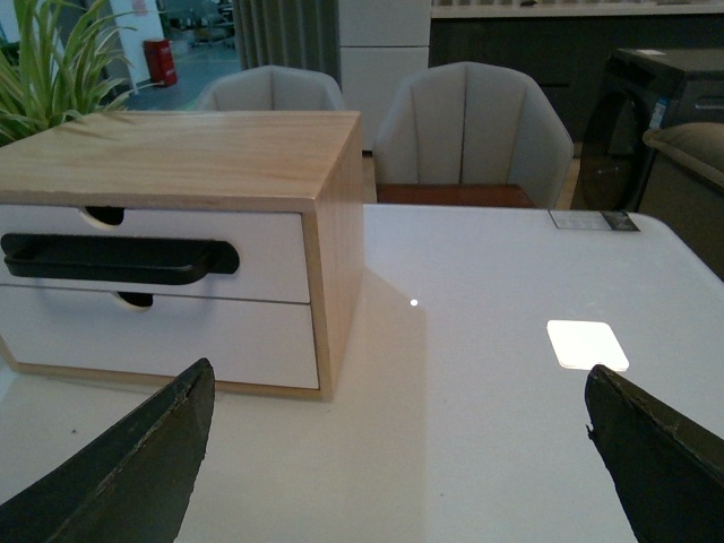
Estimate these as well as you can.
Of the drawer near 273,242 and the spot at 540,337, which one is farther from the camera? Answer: spot at 540,337
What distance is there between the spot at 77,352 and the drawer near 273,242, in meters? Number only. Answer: 0.257
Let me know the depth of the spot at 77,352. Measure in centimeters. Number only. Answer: 44.1
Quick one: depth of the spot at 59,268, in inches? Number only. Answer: 13.4
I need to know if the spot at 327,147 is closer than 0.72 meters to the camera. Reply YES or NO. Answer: YES
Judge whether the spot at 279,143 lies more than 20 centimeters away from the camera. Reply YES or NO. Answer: YES
